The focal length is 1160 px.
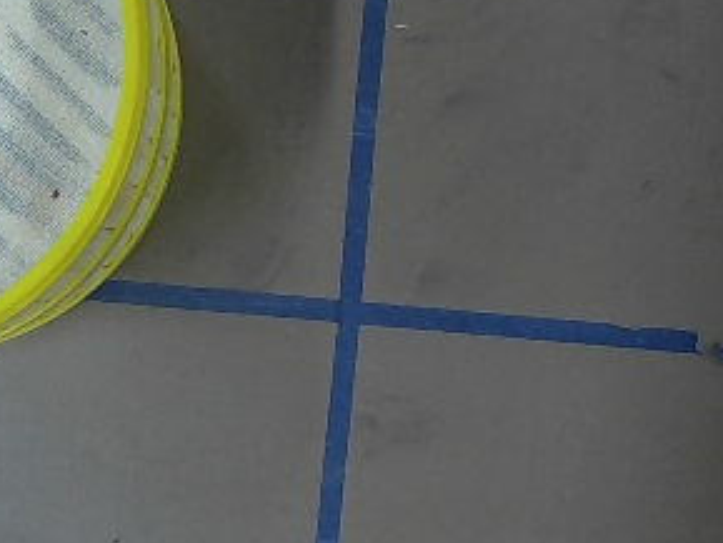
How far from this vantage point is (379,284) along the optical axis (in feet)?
1.65

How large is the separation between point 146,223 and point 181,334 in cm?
5.1

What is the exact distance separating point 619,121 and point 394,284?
0.12 metres

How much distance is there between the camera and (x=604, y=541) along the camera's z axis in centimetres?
50.6

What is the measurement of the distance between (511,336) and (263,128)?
14.0 cm

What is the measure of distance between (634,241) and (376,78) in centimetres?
13.2

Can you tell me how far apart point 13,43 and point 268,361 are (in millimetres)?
171

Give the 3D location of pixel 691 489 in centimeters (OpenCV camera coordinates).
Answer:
(14.5, 9.6, 50.7)

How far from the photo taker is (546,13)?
19.84 inches

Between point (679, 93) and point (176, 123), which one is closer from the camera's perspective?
point (176, 123)

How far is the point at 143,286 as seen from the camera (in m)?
0.50

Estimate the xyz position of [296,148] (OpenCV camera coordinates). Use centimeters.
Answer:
(-2.8, -5.3, 50.1)

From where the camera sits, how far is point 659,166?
1.656ft

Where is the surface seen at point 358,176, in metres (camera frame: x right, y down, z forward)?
(-0.001, -0.041, 0.502)

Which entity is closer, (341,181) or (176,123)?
(176,123)

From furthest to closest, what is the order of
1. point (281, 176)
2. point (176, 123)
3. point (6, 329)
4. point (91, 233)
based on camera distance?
point (281, 176) > point (176, 123) > point (6, 329) > point (91, 233)

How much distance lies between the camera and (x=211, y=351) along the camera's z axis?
50.0cm

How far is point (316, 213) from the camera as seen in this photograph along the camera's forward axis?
0.50 meters

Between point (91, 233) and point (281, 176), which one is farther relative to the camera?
point (281, 176)

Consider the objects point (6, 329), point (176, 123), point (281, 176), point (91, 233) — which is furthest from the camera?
point (281, 176)

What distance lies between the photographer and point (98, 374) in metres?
0.50

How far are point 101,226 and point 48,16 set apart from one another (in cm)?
8.3

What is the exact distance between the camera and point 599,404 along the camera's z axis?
50.5cm
